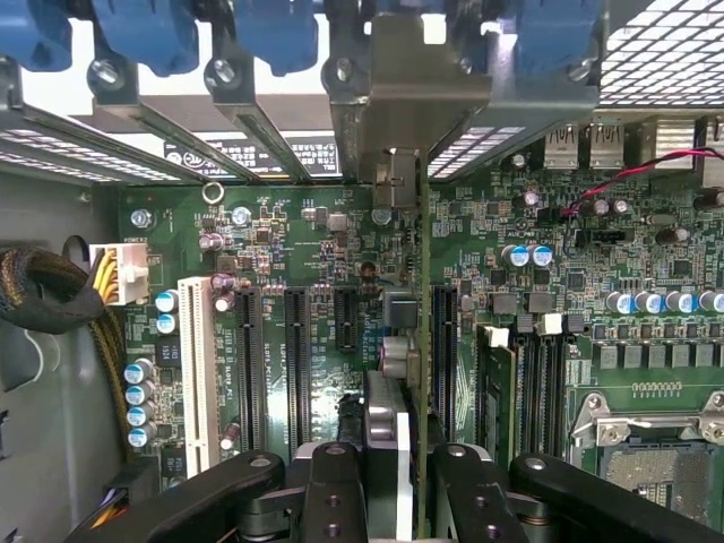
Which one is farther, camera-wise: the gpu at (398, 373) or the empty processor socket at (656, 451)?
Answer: The empty processor socket
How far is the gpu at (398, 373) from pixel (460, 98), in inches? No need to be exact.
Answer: 4 inches
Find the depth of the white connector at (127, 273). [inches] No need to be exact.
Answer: 7 inches
